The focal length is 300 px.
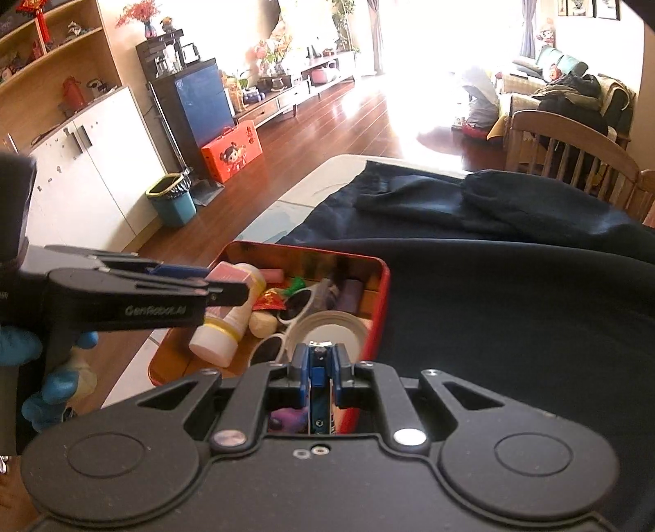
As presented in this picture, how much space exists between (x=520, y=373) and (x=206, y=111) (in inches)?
89.36

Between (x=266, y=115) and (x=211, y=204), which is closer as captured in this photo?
(x=211, y=204)

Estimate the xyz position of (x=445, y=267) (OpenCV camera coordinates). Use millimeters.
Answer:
(134, -15, 315)

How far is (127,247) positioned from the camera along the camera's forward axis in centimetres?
167.6

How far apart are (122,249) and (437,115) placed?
293.9 cm

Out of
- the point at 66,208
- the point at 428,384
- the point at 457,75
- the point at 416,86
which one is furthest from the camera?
the point at 416,86

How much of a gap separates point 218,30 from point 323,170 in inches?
100.86

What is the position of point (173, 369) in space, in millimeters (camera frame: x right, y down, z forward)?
(-151, 90, 275)

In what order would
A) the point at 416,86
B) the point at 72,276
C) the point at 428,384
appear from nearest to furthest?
1. the point at 428,384
2. the point at 72,276
3. the point at 416,86

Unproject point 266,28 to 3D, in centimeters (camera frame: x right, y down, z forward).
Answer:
(-57.8, -259.6, 230.1)

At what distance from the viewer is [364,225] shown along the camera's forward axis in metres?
0.414

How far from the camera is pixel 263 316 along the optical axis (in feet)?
0.985

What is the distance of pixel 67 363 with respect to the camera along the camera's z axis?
0.440ft

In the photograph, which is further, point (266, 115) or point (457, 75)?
point (266, 115)

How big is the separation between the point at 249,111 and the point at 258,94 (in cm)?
29.6

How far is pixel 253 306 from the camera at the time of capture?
31.1cm

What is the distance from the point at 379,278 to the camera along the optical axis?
30.5 cm

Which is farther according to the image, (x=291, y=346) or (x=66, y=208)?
(x=66, y=208)

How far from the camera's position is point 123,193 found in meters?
1.539

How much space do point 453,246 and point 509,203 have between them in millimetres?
145

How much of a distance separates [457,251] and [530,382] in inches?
6.25

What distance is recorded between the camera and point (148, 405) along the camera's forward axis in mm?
67

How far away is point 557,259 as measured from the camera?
26.5cm
